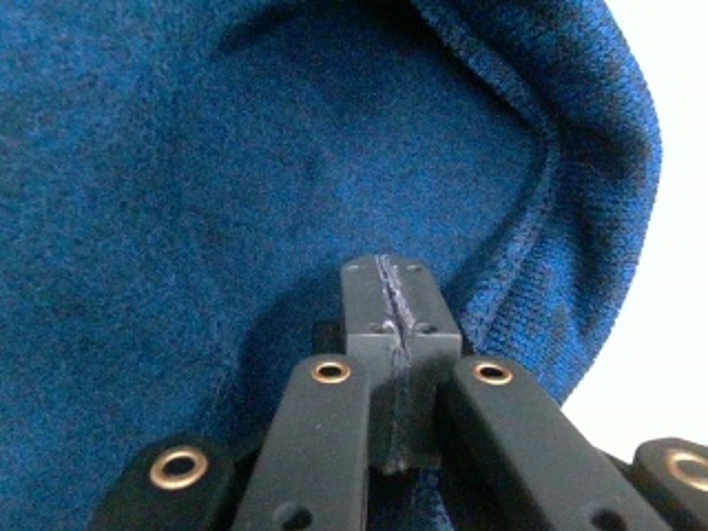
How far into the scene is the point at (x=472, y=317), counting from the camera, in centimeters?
10.3 centimeters.
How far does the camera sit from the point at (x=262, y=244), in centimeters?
11.8 centimeters.
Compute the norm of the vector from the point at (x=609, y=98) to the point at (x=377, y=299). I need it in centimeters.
6.3 centimeters.
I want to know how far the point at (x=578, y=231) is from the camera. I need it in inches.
4.5 inches.
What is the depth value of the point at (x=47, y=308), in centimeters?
9.7 centimeters.
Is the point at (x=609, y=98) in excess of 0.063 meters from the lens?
Yep.
